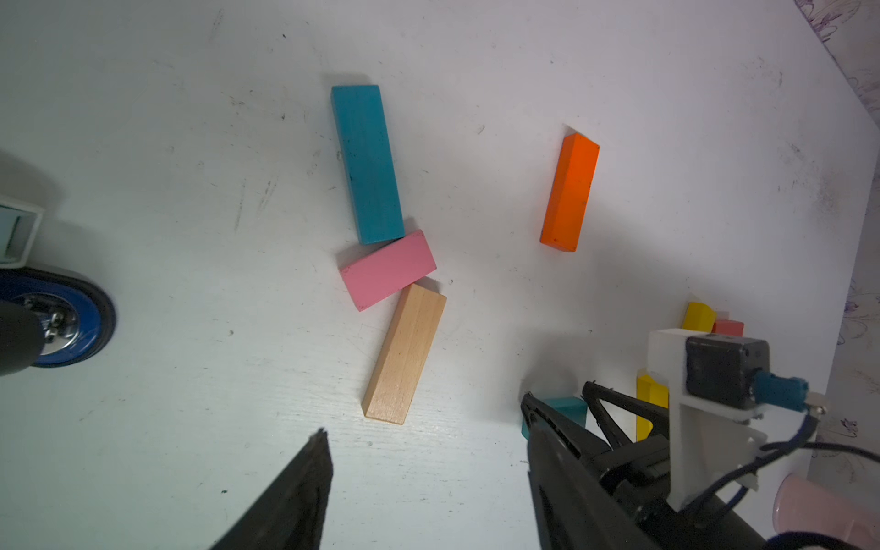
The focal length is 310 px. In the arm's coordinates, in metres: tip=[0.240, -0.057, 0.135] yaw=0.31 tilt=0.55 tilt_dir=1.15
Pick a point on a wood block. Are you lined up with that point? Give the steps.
Wood block: pixel (404, 352)
Where the gripper would land: (366, 337)
Gap right in the picture ≈ 0.023 m
Gap up in the picture ≈ -0.008 m
Picture right, in the arm's axes = (cos(yaw), sin(yaw)) = (cos(0.31), sin(0.31)) = (0.952, 0.305)
Picture up, in the arm's axes = (-sin(yaw), cos(yaw)) = (-0.305, 0.952)
Move = gap right × picture right + gap up × picture up = 0.023 × (0.952, 0.305) + (-0.008) × (-0.305, 0.952) = (0.024, -0.001) m
New position = tip + move = (0.240, -0.057) + (0.024, -0.001) = (0.264, -0.058) m
Length of the move = √(0.024² + (-0.001)²) = 0.024 m
Lined up (within 0.02 m)? 0.024 ≥ 0.02, so no
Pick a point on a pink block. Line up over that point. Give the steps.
Pink block: pixel (388, 268)
Where the gripper would land: (366, 337)
Gap right in the picture ≈ 0.012 m
Gap up in the picture ≈ 0.045 m
Picture right, in the arm's axes = (cos(yaw), sin(yaw)) = (cos(0.31), sin(0.31)) = (0.952, 0.305)
Picture up, in the arm's axes = (-sin(yaw), cos(yaw)) = (-0.305, 0.952)
Move = gap right × picture right + gap up × picture up = 0.012 × (0.952, 0.305) + 0.045 × (-0.305, 0.952) = (-0.002, 0.046) m
New position = tip + move = (0.240, -0.057) + (-0.002, 0.046) = (0.238, -0.011) m
Length of the move = √((-0.002)² + 0.046²) = 0.046 m
Lined up before moving (within 0.02 m)? 0.046 ≥ 0.02, so no
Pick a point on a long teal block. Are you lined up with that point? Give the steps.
Long teal block: pixel (365, 165)
Where the gripper would land: (366, 337)
Gap right in the picture ≈ -0.001 m
Gap up in the picture ≈ 0.105 m
Picture right, in the arm's axes = (cos(yaw), sin(yaw)) = (cos(0.31), sin(0.31)) = (0.952, 0.305)
Picture up, in the arm's axes = (-sin(yaw), cos(yaw)) = (-0.305, 0.952)
Move = gap right × picture right + gap up × picture up = -0.001 × (0.952, 0.305) + 0.105 × (-0.305, 0.952) = (-0.033, 0.100) m
New position = tip + move = (0.240, -0.057) + (-0.033, 0.100) = (0.207, 0.043) m
Length of the move = √((-0.033)² + 0.100²) = 0.105 m
Lined up (within 0.02 m)? 0.105 ≥ 0.02, so no
